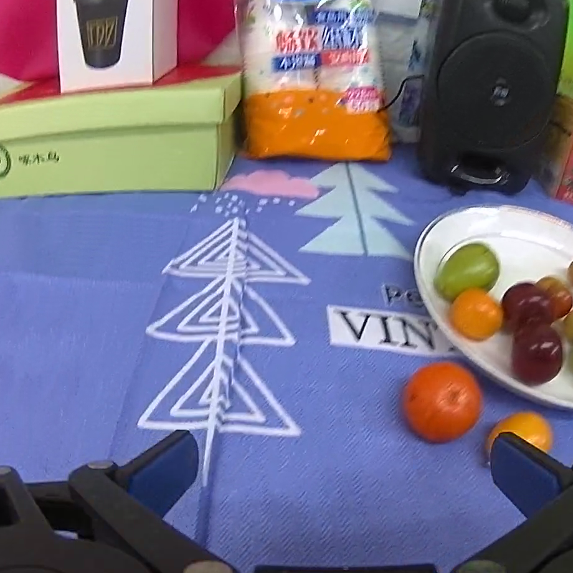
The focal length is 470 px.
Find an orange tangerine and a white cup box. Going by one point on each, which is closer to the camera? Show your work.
Orange tangerine: pixel (441, 401), depth: about 22.1 cm
White cup box: pixel (119, 4), depth: about 28.4 cm
Comparison: 22.1 < 28.4
Closer: orange tangerine
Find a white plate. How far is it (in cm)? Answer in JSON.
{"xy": [505, 228], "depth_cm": 36.6}
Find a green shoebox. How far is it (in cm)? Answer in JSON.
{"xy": [97, 141], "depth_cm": 32.7}
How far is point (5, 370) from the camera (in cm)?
21.5
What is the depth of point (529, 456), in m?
0.11
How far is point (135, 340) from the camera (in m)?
0.25
